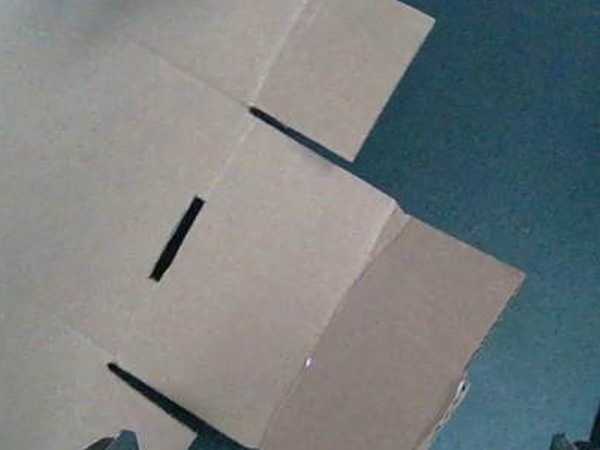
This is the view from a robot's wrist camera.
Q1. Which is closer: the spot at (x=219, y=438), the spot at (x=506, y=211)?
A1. Looks like the spot at (x=219, y=438).

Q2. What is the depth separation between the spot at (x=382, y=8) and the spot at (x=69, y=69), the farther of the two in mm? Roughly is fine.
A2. 32 mm more distance.

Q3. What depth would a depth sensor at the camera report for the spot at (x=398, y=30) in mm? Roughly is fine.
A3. About 173 mm.

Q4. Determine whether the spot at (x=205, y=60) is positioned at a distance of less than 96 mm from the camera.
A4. No

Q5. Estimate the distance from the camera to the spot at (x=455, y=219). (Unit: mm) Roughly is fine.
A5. 225 mm from the camera.

